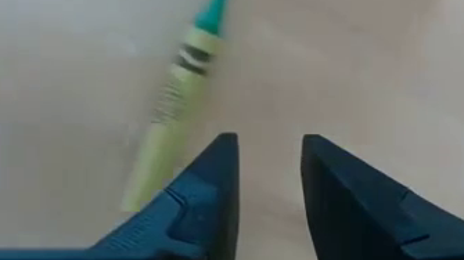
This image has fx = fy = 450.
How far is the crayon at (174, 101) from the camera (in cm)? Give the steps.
Physical size ~ 1.1 cm
Edges: (161, 96), (196, 109)
Size in pixels = sqrt((196 - 161)**2 + (109 - 96)**2) = 37 px
Depth = focal length * physical size / size in pixels = 450 * 1.1 / 37 = 13.4 cm
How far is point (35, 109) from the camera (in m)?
0.13
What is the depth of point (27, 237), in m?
0.13
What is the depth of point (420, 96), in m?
0.15
